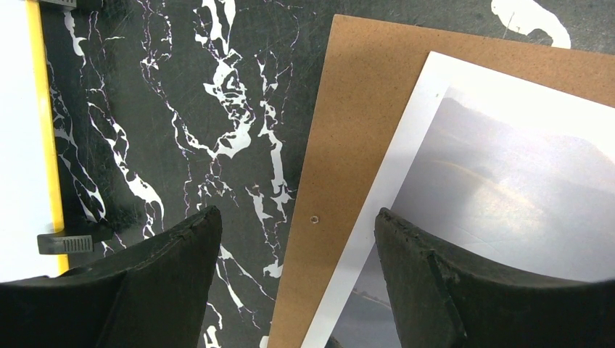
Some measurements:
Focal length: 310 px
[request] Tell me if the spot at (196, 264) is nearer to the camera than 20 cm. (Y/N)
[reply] Y
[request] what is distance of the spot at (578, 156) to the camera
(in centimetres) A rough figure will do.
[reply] 12
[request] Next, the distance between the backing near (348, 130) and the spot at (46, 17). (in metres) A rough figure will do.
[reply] 0.21
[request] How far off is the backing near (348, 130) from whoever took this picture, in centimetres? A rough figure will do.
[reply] 15
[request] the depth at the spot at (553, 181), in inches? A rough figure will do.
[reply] 5
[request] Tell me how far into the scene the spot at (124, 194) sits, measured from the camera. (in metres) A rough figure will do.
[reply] 0.21
